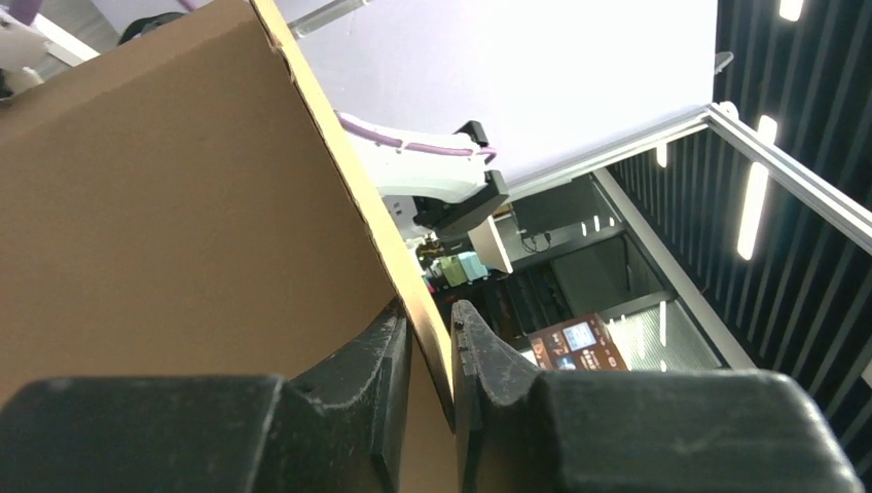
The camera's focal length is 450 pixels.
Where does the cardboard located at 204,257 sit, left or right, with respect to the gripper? left
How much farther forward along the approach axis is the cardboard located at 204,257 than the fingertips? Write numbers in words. fifteen millimetres
